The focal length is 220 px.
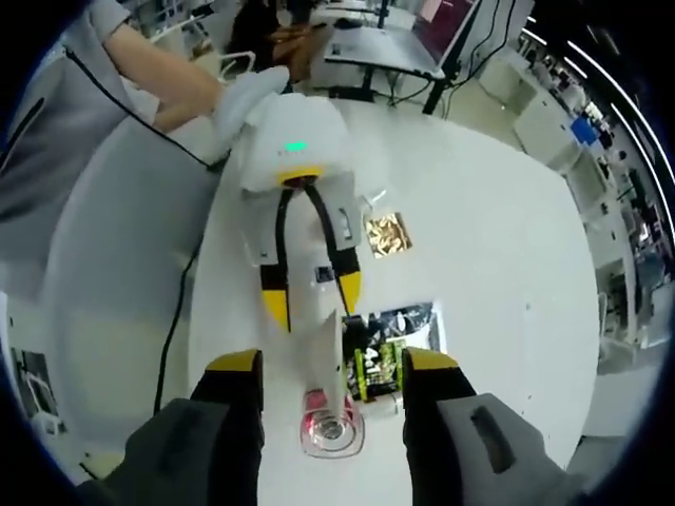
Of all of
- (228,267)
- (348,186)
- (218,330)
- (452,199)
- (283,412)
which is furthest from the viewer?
(452,199)

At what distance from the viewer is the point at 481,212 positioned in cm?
36.9

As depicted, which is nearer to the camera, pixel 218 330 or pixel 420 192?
pixel 218 330

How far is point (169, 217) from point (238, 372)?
29.2 centimetres

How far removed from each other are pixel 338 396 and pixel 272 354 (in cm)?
19.8

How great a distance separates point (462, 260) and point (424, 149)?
248 millimetres

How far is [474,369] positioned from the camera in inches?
10.63

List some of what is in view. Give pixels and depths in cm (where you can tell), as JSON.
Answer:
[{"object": "tube", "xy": [325, 353]}, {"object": "clear bottle", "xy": [332, 430]}, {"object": "gold sachet", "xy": [385, 234], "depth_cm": 33.1}]

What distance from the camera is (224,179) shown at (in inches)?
13.55

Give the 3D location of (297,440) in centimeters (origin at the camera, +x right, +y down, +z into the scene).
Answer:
(-4.8, 25.2, 22.2)

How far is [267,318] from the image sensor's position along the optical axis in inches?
10.91

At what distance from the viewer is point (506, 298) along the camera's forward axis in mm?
314

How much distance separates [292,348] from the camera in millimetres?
268

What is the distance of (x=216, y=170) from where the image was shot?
0.358 metres

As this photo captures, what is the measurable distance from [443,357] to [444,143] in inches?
19.51

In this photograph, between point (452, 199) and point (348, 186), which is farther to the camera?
point (452, 199)

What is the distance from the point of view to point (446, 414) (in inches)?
2.03

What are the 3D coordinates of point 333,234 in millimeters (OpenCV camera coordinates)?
(0, -16, 184)
